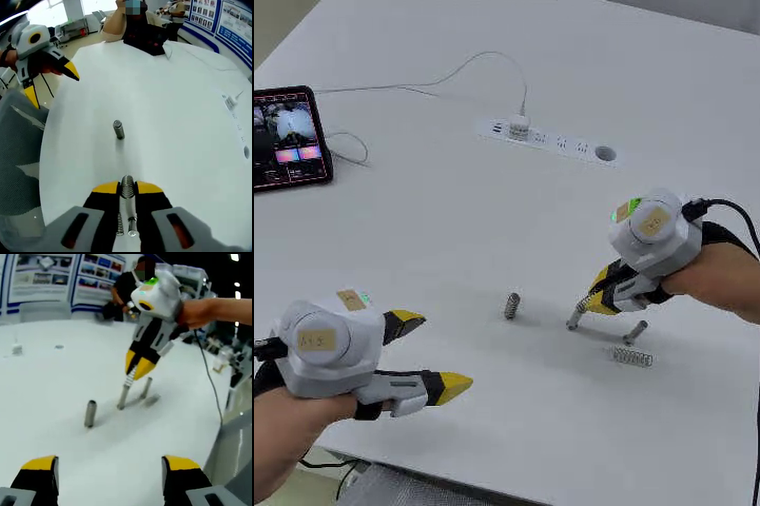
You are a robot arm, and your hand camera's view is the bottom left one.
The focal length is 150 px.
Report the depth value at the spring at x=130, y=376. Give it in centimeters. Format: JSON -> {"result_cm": 28.4}
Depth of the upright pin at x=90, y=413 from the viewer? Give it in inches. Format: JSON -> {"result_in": 9.0}
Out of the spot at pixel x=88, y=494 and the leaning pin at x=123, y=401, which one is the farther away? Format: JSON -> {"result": "leaning pin at x=123, y=401"}
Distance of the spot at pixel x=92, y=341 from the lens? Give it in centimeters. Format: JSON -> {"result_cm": 65.8}
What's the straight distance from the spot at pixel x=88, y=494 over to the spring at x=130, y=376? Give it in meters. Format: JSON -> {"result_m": 0.217}
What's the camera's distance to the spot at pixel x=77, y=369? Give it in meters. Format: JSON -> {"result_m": 0.411}
